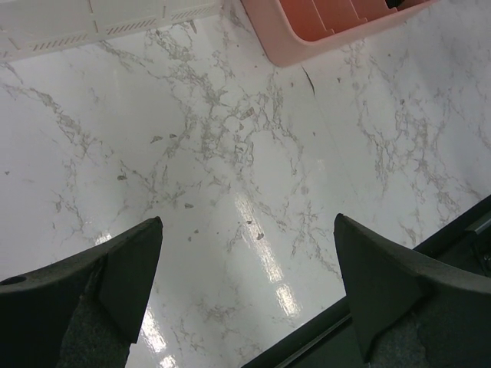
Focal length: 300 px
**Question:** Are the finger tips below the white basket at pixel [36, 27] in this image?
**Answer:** Yes

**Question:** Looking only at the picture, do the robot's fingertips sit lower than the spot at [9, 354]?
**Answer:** No

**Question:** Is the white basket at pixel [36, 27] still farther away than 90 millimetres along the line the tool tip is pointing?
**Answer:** Yes

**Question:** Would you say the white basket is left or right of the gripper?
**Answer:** Left

